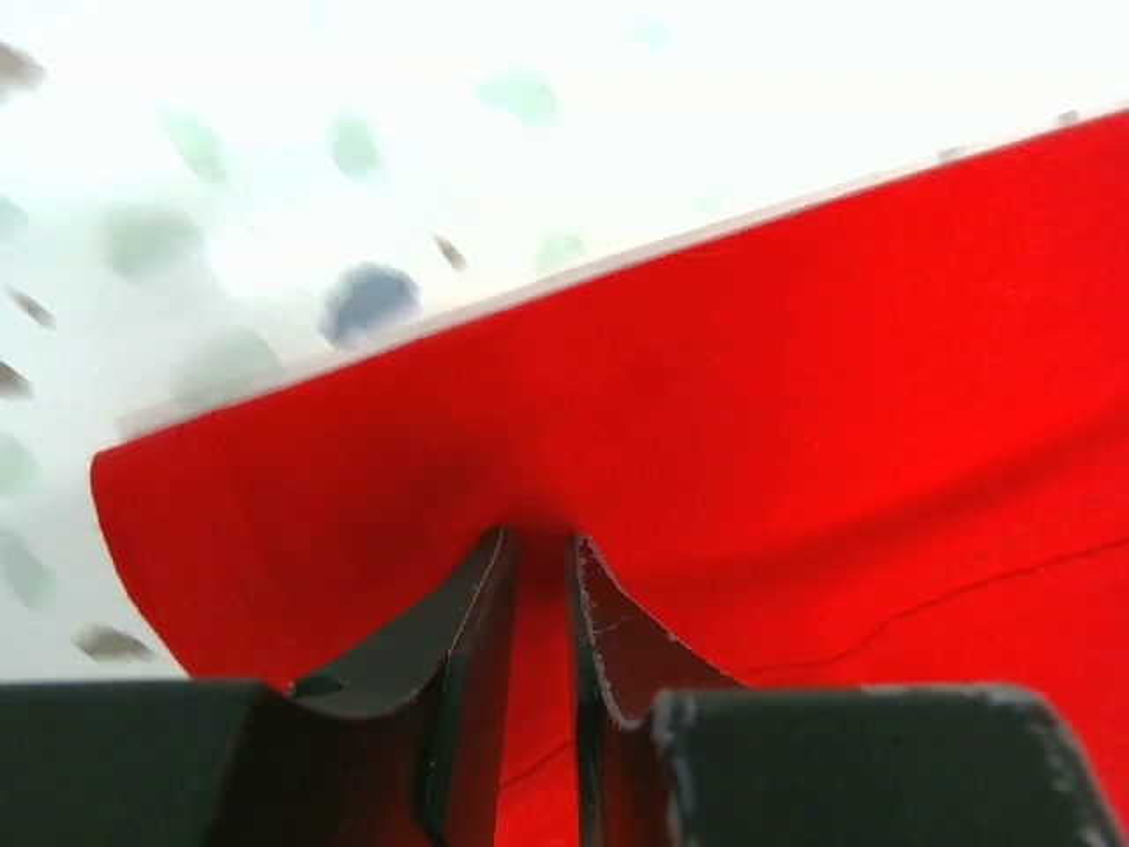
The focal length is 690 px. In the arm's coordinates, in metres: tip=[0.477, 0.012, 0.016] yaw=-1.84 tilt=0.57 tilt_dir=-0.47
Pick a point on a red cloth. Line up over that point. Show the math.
Red cloth: at (833, 427)
Going straight down, the gripper lands at: (536, 535)
Error right in the picture ≈ 0.066 m
Error up in the picture ≈ 0.022 m
Picture right, in the arm's axes = (cos(yaw), sin(yaw)) = (cos(-1.84), sin(-1.84)) = (-0.266, -0.964)
Picture up, in the arm's axes = (-sin(yaw), cos(yaw)) = (0.964, -0.266)
Move = error right * picture right + error up * picture up = 0.066 * (-0.266, -0.964) + 0.022 * (0.964, -0.266) = (0.004, -0.069) m
Target = tip + move = (0.477, 0.012) + (0.004, -0.069) = (0.481, -0.057) m
Length of the move = sqrt(0.004^2 + (-0.069)^2) = 0.069 m
Lined up before moving (within 0.02 m)? 0.069 >= 0.02, so no
